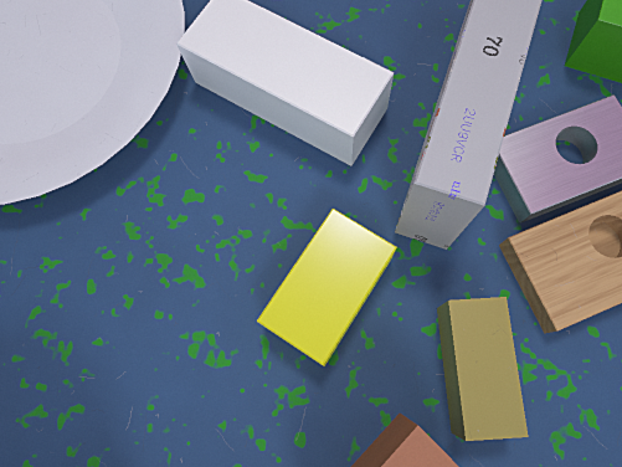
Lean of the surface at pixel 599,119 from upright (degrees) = 90
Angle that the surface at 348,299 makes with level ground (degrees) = 0
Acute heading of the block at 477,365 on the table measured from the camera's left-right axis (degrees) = 87
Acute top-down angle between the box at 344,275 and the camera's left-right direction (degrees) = 57
